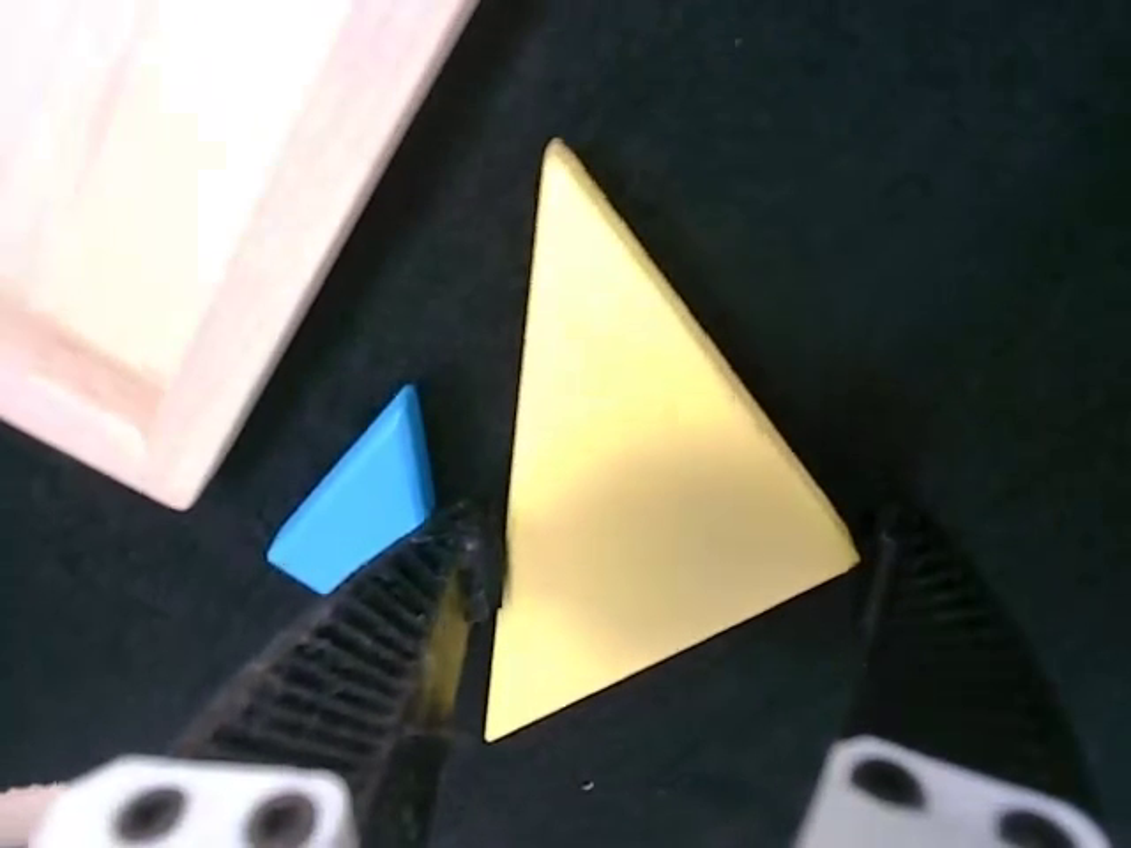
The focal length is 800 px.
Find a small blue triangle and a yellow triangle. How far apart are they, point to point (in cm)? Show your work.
Small blue triangle: pixel (361, 495), depth: about 12.0 cm
Yellow triangle: pixel (637, 513), depth: about 11.5 cm
Gap across the image: about 4.1 cm
Depth gap = 12.0 - 11.5 = 0.5 cm
Straight-line distance = sqrt(gap across the image^2 + depth gap^2) = sqrt(4.1^2 + 0.5^2) = 4.1 cm
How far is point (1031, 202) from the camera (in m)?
0.096
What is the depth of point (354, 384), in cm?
11.3
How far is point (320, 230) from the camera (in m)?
0.097
